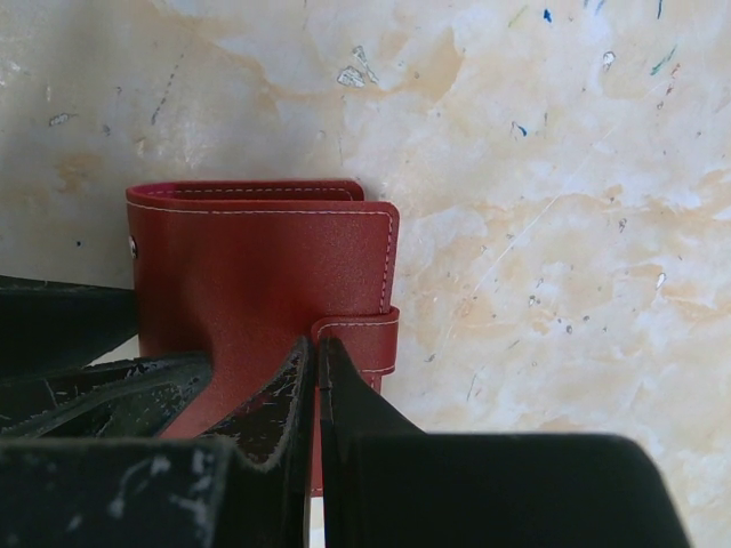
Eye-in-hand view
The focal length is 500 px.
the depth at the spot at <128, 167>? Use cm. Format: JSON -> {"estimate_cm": 14.3}
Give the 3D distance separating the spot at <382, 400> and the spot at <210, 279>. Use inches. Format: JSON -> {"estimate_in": 2.7}
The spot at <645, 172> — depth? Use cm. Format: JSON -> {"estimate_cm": 17.9}
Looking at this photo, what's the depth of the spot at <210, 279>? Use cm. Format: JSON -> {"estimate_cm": 14.0}
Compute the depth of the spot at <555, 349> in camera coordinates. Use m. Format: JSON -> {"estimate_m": 0.194}
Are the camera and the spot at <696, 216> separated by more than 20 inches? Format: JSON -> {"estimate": false}
